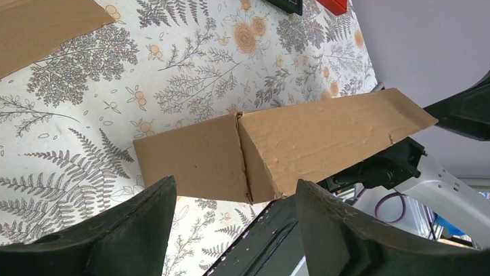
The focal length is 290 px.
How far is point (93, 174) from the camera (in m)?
0.30
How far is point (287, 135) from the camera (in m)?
0.20
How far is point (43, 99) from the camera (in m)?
0.27
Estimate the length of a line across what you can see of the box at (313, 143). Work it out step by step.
Physical size ≈ 32.8 cm
Opposite edges: (144, 180), (432, 117)
Apparent size = sqrt((432 - 144)^2 + (180 - 117)^2) = 295 px
